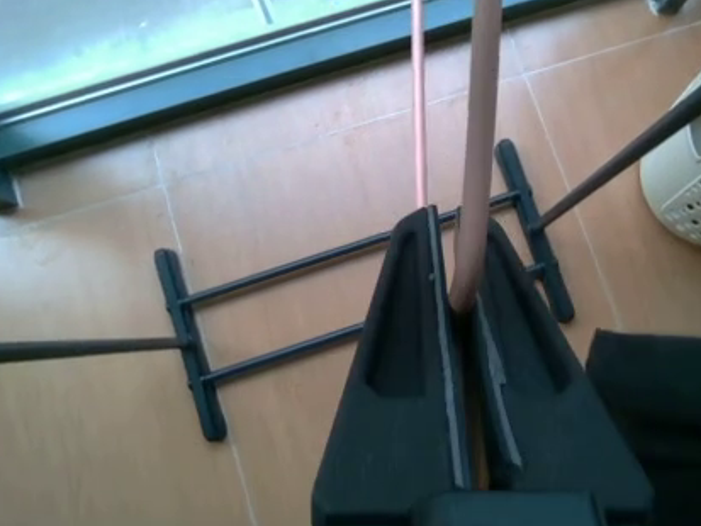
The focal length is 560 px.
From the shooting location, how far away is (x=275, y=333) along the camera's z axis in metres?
1.164

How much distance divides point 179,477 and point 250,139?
2.330ft

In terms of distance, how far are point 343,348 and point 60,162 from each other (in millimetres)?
744

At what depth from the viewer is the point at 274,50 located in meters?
1.221

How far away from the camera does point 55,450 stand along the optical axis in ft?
3.824

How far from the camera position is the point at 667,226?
3.541 ft

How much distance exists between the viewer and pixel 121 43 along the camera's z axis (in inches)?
45.76

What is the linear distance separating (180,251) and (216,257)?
0.253 ft

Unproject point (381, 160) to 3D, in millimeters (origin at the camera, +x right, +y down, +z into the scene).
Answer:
(67, -224, 1202)

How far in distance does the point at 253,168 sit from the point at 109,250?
34.7 centimetres

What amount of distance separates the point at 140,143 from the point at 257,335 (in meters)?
0.499

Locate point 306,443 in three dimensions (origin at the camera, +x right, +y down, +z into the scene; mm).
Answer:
(-86, 359, 1124)

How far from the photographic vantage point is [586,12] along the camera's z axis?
123.4cm

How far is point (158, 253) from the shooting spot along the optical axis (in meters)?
1.187

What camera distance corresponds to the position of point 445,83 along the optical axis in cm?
121.9

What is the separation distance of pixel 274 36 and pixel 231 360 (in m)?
0.699

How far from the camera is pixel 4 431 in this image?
1.182 m

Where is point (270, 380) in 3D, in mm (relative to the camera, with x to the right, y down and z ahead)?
(-159, 238, 1149)
